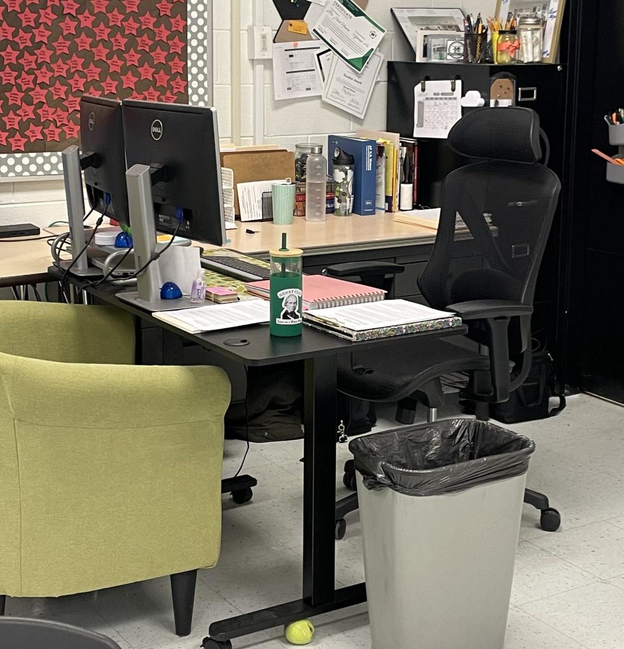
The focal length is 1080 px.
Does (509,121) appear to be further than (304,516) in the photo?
Yes

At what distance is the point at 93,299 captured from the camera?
3.48 m

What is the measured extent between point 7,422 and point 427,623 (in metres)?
1.04

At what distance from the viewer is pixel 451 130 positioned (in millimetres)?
3344

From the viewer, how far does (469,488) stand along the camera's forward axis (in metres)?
2.42

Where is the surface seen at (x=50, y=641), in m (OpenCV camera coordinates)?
(-0.28, 0.33, 1.14)

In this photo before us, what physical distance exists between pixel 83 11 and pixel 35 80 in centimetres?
31

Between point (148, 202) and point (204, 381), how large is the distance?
1.80ft

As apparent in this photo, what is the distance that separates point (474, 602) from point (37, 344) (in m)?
1.36

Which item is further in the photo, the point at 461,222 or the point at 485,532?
the point at 461,222

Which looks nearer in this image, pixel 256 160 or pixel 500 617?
pixel 500 617

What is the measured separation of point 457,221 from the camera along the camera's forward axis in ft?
11.1

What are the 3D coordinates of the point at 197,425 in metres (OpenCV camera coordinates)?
(-0.26, 0.23, 2.50)

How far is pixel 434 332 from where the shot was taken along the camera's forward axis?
8.55 ft

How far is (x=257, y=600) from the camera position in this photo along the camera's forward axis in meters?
2.83

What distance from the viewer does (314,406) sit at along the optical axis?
2510 millimetres

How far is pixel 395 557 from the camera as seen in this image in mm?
2413

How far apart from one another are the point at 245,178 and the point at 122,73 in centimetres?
60

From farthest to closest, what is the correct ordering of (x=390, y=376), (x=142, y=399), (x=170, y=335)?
(x=170, y=335), (x=390, y=376), (x=142, y=399)

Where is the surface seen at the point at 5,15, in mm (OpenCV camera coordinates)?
(-1063, -1073, 3743)

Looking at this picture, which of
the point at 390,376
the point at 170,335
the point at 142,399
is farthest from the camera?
the point at 170,335

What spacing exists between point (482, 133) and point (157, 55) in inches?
56.1

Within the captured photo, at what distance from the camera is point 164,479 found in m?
2.50
